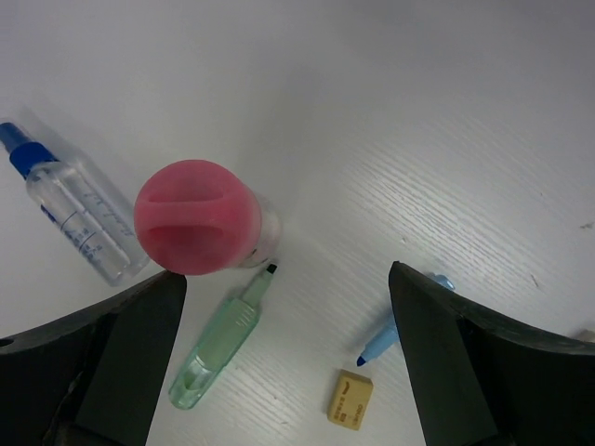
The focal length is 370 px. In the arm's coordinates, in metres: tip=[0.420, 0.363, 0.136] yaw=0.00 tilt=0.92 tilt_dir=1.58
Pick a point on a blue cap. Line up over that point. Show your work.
Blue cap: at (25, 150)
Going straight down, the gripper lands at: (294, 261)
Offset right in the picture ~ -0.169 m
Offset up in the picture ~ 0.072 m
Picture right, in the arm's axes = (cos(yaw), sin(yaw)) = (cos(0.00), sin(0.00)) = (1.000, 0.000)
Picture up, in the arm's axes = (-sin(yaw), cos(yaw)) = (0.000, 1.000)
Move = offset right * picture right + offset up * picture up = -0.169 * (1.000, 0.000) + 0.072 * (0.000, 1.000) = (-0.169, 0.072) m
New position = tip + move = (0.420, 0.363) + (-0.169, 0.072) = (0.251, 0.435) m
Length of the move = sqrt((-0.169)**2 + 0.072**2) = 0.184 m
Lined up to begin with (within 0.02 m)? 0.184 >= 0.02, so no
